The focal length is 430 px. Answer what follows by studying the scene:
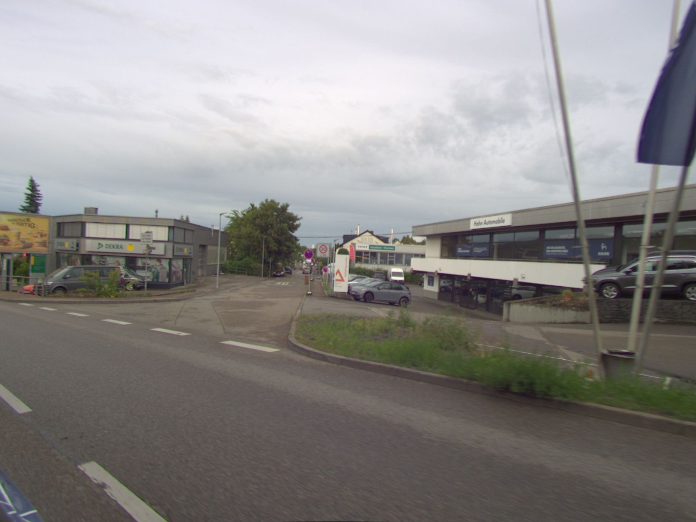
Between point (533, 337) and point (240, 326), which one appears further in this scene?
point (533, 337)

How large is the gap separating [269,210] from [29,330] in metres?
59.4

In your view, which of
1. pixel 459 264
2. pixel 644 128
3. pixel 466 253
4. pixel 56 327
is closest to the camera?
pixel 644 128

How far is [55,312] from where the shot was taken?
1386 centimetres

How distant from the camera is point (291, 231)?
7184cm

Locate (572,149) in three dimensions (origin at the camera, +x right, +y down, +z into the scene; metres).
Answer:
(3.43, -1.65, 6.71)

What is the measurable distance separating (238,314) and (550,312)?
46.5 ft

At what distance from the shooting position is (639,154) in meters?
5.44

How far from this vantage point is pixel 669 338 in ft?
43.5

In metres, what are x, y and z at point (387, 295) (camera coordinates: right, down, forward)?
(2.67, 2.24, 29.18)

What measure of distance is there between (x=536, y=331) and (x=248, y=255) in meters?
57.6

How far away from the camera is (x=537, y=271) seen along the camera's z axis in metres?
26.6

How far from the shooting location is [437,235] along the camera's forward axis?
44.1m

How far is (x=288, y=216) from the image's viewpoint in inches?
2770

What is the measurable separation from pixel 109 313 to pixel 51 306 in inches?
170

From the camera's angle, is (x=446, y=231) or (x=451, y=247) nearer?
(x=446, y=231)

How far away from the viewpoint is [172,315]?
44.8 feet

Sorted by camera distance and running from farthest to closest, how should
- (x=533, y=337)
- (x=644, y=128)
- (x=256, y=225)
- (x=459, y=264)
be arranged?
1. (x=256, y=225)
2. (x=459, y=264)
3. (x=533, y=337)
4. (x=644, y=128)

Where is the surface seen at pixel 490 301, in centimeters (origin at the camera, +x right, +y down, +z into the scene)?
(1127, 312, 3455)

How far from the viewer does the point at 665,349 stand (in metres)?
12.0

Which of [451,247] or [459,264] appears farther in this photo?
[451,247]

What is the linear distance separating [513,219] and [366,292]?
10842 mm

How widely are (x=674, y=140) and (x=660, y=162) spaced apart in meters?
1.42
